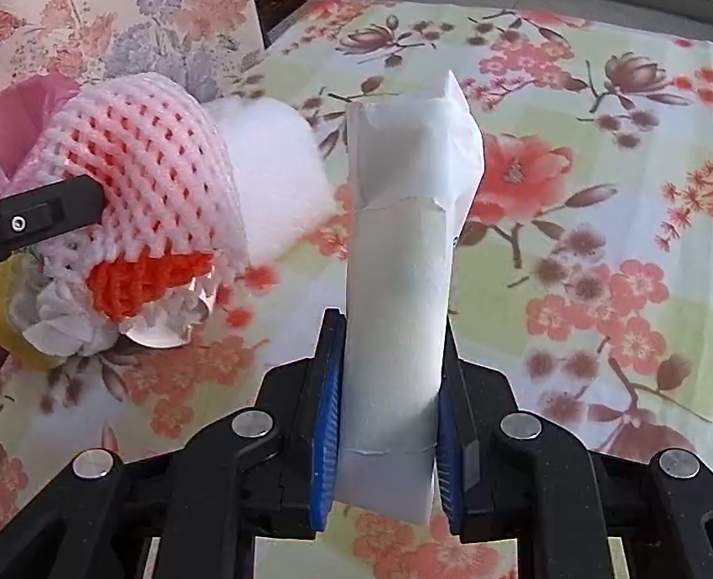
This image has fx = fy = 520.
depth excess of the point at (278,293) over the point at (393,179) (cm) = 18.2
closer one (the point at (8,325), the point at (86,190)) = point at (86,190)
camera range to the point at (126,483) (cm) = 6.9
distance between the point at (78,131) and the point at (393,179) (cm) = 14.1
